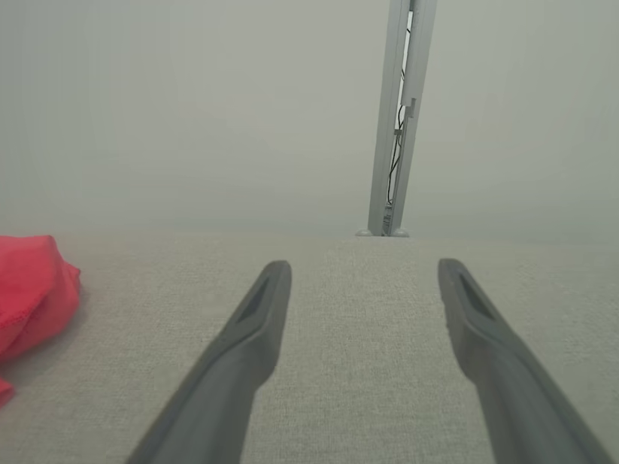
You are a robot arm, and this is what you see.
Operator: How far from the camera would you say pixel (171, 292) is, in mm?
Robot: 325 mm
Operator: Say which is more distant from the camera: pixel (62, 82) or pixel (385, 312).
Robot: pixel (62, 82)
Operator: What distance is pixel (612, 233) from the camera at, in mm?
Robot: 699 mm
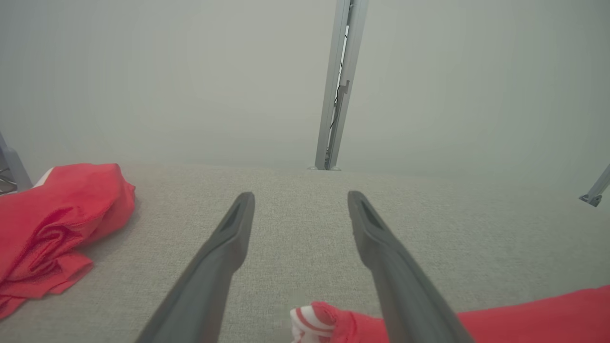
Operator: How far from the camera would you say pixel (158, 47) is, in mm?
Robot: 552 mm
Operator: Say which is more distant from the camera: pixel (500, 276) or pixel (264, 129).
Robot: pixel (264, 129)
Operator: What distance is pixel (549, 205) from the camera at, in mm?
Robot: 398 mm
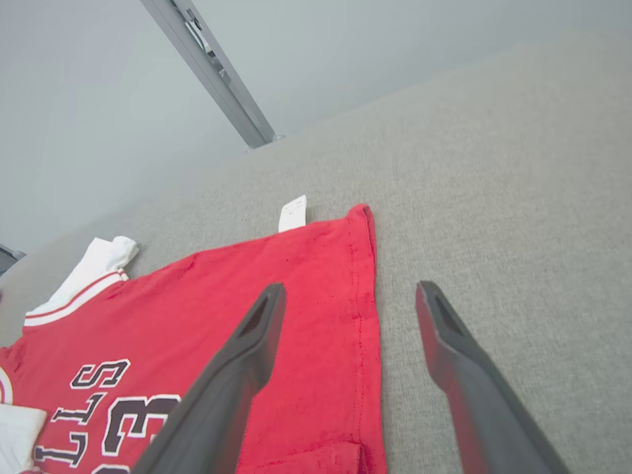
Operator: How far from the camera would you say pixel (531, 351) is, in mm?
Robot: 146 mm
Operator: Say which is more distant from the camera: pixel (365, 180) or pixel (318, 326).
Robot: pixel (365, 180)
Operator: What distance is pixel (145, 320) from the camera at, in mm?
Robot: 285 mm
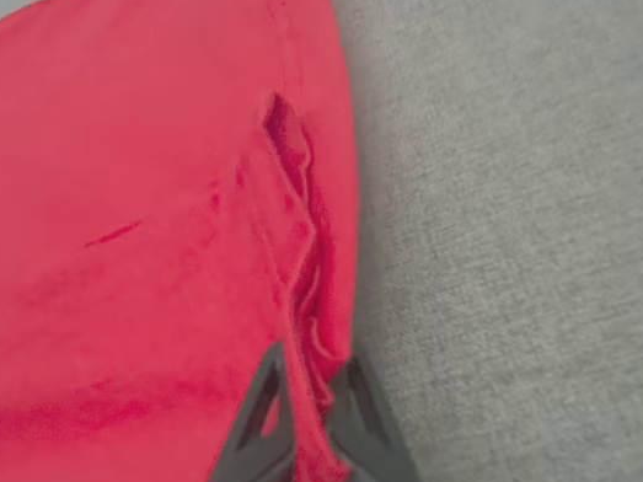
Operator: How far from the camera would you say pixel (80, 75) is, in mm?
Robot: 203 mm
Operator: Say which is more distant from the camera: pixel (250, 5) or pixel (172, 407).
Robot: pixel (250, 5)
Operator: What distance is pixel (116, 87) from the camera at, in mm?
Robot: 189 mm
